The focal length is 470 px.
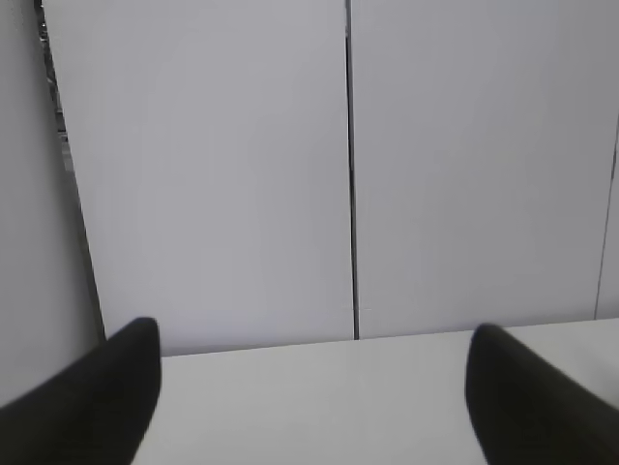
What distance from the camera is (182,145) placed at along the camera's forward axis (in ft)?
2.132

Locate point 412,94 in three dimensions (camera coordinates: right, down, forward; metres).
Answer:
(0.136, -0.162, 0.632)

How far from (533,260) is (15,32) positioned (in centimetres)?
77.6

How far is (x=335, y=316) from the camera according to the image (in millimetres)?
732

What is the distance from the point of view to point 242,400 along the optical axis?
623 millimetres

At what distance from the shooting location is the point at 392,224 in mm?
688

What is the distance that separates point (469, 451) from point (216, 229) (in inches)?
16.69

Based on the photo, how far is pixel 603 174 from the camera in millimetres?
682

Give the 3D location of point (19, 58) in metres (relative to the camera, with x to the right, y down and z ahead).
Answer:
(-0.371, -0.202, 0.615)

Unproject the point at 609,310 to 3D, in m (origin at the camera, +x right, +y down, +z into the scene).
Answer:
(0.472, 0.147, 0.756)

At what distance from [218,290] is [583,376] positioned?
512 mm

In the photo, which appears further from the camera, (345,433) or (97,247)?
(97,247)

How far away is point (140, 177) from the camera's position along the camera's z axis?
66.5 centimetres

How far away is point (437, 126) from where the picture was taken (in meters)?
0.647

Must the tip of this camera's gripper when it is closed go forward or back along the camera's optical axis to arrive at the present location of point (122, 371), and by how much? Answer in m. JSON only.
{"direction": "back", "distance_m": 0.024}

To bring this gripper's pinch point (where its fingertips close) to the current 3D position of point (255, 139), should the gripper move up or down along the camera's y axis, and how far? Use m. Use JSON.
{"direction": "up", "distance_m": 0.136}

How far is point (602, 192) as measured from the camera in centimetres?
69.0

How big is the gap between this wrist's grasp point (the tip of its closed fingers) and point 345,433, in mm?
490

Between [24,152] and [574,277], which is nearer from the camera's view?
[24,152]

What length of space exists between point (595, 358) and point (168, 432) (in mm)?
568

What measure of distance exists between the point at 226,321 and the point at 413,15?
1.662 feet

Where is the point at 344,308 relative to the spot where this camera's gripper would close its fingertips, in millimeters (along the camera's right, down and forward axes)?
(52, 109, 607)

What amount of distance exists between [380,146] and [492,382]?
56.5 centimetres

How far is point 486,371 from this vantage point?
0.356 feet

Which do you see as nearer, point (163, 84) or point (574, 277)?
point (163, 84)
